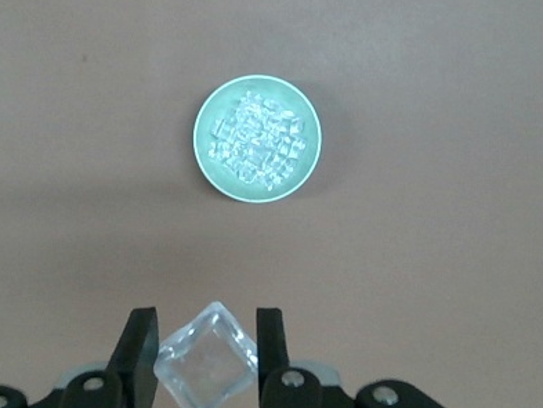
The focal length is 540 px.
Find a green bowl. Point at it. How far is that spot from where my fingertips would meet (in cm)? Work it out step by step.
Where the fingertips would meet: pixel (205, 336), depth ≈ 16.4 cm
Green bowl: pixel (227, 97), depth ≈ 59.2 cm
Forward = object depth - fingertip depth = 59.2 - 16.4 = 42.8 cm
Right of the fingertips ≈ -0.4 cm
Down from the fingertips ≈ -10.9 cm
Straight-line distance = √(forward² + right² + down²) = √(42.8² + (-0.4)² + (-10.9)²) = 44.2 cm
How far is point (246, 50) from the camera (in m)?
0.609
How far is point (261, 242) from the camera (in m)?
0.626
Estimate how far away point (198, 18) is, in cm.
60.7
